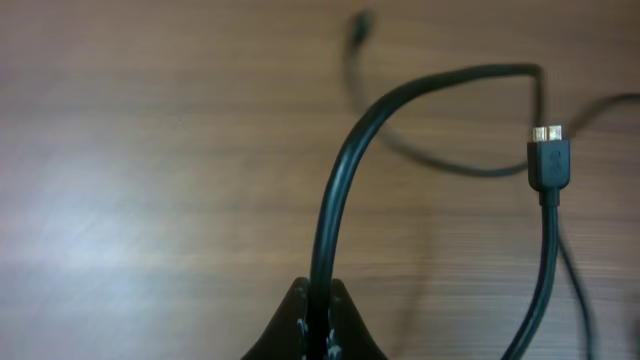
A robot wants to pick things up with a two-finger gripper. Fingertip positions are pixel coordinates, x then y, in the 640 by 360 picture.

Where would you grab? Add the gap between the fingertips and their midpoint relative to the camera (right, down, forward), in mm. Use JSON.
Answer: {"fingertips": [[462, 63], [481, 90]], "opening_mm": 36, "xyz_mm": [158, -109, 337]}

